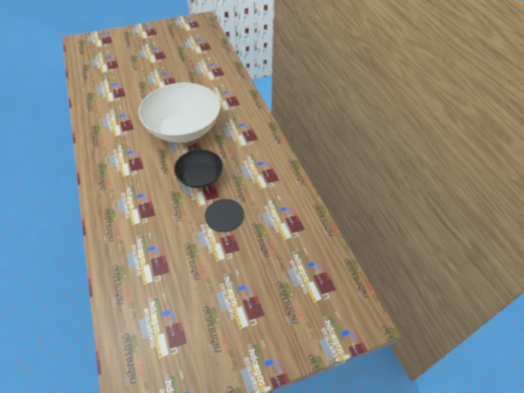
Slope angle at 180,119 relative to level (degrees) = 0
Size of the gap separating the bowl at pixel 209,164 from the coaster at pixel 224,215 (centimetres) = 4.0
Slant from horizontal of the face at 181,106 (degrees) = 45
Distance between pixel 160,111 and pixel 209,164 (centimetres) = 24.1
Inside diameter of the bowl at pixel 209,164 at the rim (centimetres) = 11.4
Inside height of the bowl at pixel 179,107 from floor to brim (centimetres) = 6.7
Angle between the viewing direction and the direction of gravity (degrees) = 38
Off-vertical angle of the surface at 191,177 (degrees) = 90
